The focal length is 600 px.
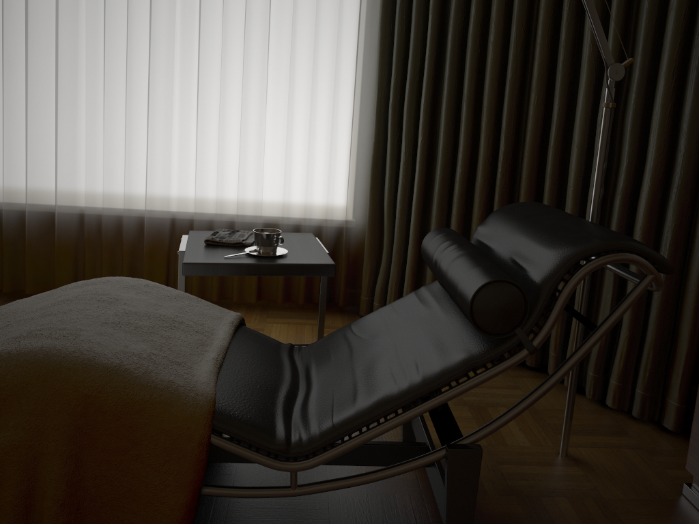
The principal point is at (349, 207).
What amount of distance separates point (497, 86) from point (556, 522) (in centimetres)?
161

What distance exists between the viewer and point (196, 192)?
297 cm

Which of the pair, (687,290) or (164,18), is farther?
(164,18)

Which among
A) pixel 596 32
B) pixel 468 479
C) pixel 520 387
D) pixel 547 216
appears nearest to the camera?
pixel 468 479

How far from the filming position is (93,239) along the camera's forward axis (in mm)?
2991

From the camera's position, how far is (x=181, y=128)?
2.94 metres

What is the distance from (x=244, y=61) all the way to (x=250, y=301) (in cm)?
119

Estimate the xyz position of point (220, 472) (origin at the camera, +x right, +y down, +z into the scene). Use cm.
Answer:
(-36, 74, 169)

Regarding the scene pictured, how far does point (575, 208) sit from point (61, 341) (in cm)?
184

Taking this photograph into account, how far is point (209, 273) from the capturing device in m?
1.94

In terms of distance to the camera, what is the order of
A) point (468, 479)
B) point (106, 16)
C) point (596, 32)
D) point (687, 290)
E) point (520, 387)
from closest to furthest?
1. point (468, 479)
2. point (596, 32)
3. point (687, 290)
4. point (520, 387)
5. point (106, 16)

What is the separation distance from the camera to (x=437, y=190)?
2.64m

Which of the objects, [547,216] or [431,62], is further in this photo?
[431,62]

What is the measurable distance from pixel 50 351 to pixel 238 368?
449 mm

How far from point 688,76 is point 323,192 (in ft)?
5.49

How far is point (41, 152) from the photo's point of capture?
115 inches

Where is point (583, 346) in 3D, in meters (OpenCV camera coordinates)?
(0.49, 0.29, 1.27)

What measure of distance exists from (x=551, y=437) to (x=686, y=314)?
2.01 ft

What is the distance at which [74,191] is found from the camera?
2942 millimetres

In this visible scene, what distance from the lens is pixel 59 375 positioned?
1190 mm

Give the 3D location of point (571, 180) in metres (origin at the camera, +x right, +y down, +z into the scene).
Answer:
(0.86, -0.11, 2.32)

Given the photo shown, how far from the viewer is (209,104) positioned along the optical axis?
115 inches

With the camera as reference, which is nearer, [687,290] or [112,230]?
[687,290]
